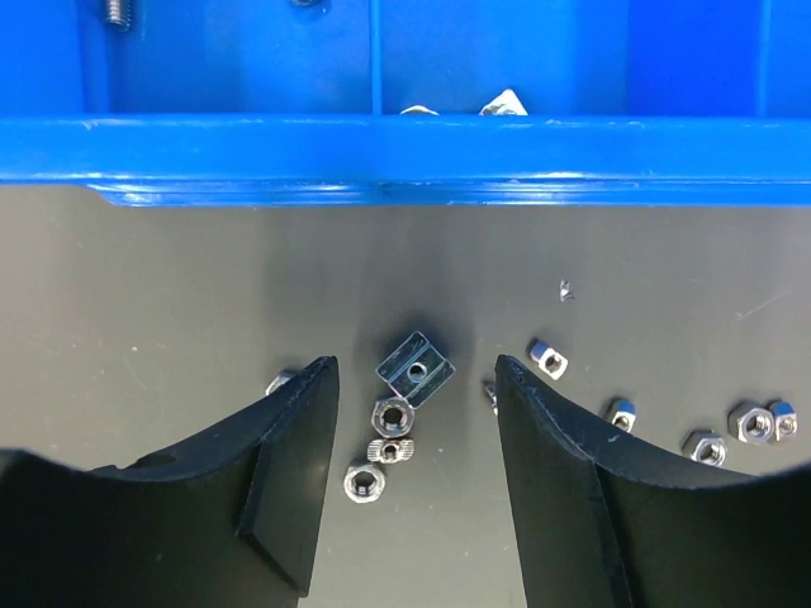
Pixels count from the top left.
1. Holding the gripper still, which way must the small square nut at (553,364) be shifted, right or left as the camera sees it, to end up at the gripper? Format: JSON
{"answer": "left"}
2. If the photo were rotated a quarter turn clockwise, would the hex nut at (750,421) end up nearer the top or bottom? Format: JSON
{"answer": "bottom"}
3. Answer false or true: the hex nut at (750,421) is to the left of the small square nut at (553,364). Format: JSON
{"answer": "false"}
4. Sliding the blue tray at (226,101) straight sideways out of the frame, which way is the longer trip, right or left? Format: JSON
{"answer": "right"}
